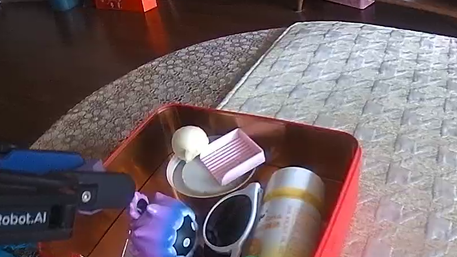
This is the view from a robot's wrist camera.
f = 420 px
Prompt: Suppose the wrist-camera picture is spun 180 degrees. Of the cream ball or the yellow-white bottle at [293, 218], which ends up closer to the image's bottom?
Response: The cream ball

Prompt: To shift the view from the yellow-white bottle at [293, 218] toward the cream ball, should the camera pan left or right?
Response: Left

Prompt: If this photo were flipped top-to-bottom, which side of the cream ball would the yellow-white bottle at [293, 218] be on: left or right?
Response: Right

